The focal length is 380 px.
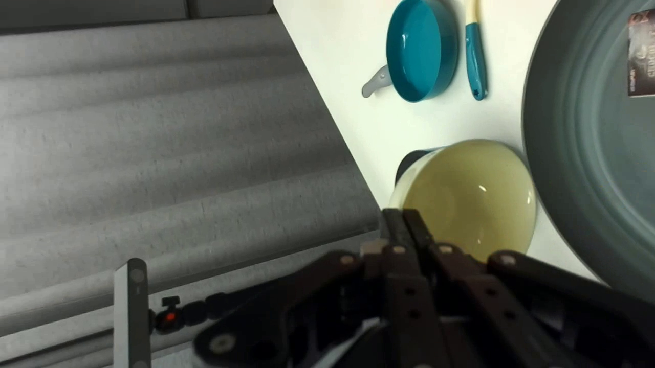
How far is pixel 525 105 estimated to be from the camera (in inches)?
11.43

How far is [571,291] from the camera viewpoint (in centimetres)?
10.4

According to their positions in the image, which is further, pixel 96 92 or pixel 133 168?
pixel 96 92

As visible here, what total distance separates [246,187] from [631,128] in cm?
103.1

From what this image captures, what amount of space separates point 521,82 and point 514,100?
18 millimetres

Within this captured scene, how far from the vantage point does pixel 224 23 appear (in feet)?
5.588

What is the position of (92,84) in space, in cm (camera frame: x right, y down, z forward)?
(-87.3, -37.1, 138.4)

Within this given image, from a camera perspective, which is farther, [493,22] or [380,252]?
[493,22]

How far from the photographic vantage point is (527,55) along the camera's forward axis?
12.69 inches

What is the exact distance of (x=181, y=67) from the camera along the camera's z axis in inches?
58.97

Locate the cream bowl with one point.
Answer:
(473, 197)

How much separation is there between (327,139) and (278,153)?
18.9cm

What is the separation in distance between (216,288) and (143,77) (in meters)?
0.927

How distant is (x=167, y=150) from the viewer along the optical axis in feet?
3.976

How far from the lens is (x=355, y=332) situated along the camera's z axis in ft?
0.403

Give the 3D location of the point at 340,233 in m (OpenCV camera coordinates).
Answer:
(0.031, 0.142, 1.087)

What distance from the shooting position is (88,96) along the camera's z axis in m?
1.341

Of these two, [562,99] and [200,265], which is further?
[200,265]
